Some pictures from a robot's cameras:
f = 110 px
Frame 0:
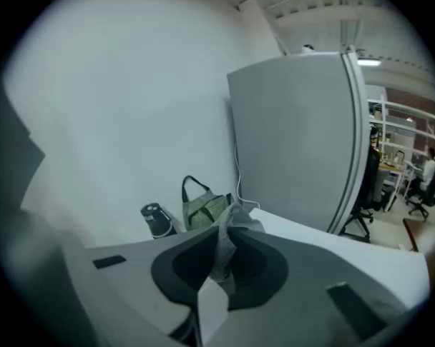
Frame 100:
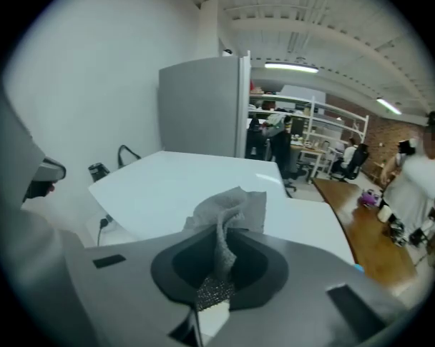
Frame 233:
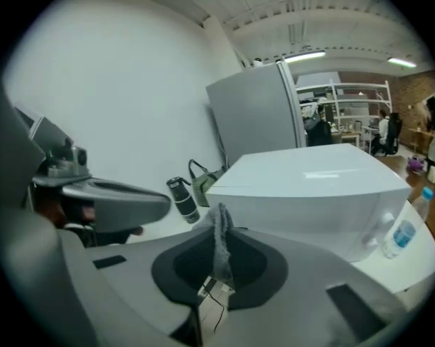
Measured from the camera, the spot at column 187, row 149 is 66 cm away.
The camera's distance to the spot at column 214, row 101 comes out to 67 cm.
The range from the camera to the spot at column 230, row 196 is 25 cm.
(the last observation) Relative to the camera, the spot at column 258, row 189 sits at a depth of 23 cm.
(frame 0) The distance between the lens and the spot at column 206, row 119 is 49 cm.
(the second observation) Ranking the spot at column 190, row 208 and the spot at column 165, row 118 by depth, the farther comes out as the spot at column 165, row 118.
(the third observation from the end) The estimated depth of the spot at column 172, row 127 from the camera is 40 cm.
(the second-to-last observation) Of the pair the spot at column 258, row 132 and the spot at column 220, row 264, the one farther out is the spot at column 258, row 132.
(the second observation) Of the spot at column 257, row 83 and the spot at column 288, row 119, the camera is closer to the spot at column 288, row 119.
